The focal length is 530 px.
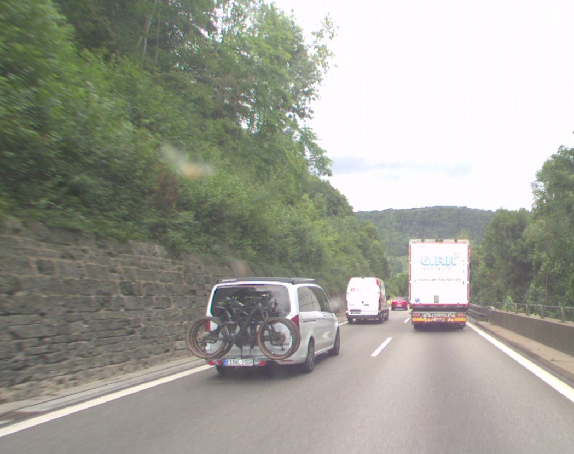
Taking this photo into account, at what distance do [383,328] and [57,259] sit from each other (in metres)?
16.7

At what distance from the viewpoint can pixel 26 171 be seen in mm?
11020

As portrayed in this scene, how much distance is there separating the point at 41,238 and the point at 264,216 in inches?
545

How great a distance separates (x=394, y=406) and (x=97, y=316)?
6476 mm

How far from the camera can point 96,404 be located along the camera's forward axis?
835 cm

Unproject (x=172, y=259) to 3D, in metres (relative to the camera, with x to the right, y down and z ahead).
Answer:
(-2.78, 0.91, 15.15)

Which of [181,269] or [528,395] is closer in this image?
[528,395]

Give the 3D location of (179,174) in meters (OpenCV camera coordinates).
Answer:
(-2.76, -1.37, 16.52)

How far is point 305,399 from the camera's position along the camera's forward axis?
7.85m

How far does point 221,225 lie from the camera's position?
1908 centimetres

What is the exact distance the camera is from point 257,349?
360 inches

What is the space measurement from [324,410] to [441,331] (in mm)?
16229

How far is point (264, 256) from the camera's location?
23.5 meters

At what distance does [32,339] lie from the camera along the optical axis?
945 cm

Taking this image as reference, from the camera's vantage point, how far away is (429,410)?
261 inches

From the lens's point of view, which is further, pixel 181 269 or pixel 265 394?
pixel 181 269

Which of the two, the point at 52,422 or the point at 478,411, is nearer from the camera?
the point at 478,411

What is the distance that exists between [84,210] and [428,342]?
1042cm

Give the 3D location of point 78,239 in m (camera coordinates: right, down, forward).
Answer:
(-3.76, 0.31, 11.56)

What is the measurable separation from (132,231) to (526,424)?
10686 mm

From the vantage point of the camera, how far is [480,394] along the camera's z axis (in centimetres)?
744

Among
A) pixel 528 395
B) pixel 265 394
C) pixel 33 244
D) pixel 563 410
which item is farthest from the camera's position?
pixel 33 244

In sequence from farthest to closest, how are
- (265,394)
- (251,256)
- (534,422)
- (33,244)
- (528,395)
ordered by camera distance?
(251,256) → (33,244) → (265,394) → (528,395) → (534,422)
